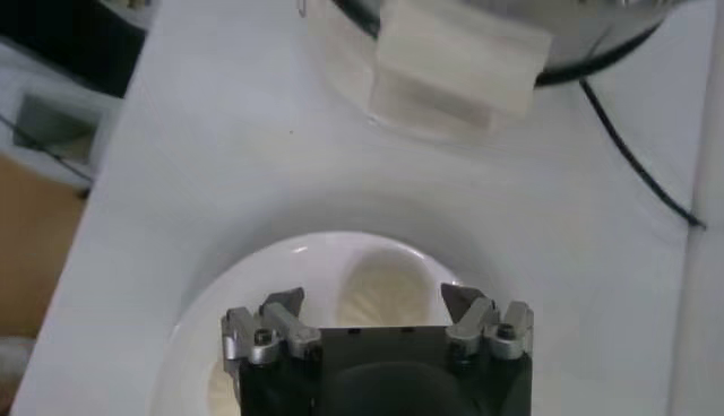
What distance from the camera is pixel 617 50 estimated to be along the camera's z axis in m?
0.211

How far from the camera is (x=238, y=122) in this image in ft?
1.189

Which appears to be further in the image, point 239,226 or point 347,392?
point 239,226

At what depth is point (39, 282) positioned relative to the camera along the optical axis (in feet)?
3.281

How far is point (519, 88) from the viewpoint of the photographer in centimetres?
18.1

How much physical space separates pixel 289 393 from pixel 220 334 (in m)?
0.222

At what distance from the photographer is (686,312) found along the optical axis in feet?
1.260

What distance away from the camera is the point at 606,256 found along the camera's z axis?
38.4cm

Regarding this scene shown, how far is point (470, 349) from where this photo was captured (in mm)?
151

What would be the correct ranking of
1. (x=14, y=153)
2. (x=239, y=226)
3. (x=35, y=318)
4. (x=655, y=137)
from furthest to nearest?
(x=35, y=318) > (x=14, y=153) > (x=655, y=137) > (x=239, y=226)

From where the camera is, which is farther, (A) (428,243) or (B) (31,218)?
(B) (31,218)

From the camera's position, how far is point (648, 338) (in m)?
0.377

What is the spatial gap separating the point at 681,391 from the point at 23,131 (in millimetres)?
1252

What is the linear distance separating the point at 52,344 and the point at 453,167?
400mm

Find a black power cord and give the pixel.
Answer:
(629,154)

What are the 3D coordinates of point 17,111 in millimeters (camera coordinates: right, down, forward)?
(-772, -230, 822)

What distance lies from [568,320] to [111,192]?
45.8cm

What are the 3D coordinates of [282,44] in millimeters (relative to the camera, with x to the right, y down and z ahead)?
(-84, -173, 377)
